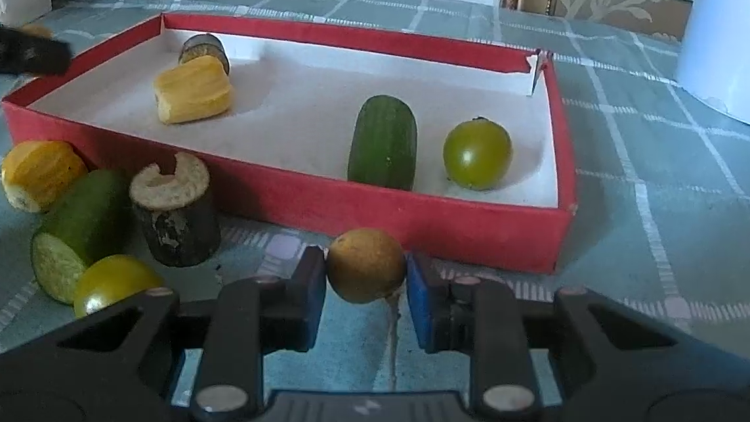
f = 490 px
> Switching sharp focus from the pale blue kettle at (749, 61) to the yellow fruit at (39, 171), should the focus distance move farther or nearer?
nearer
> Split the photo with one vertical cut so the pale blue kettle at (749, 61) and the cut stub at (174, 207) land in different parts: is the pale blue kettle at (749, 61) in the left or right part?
right
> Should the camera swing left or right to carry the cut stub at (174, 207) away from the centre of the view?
right
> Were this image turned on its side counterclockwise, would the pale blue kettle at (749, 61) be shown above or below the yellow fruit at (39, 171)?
above
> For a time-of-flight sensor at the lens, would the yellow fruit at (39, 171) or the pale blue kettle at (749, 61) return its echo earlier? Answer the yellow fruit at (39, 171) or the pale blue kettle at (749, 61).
the yellow fruit
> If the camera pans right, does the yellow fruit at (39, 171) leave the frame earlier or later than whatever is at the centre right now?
earlier
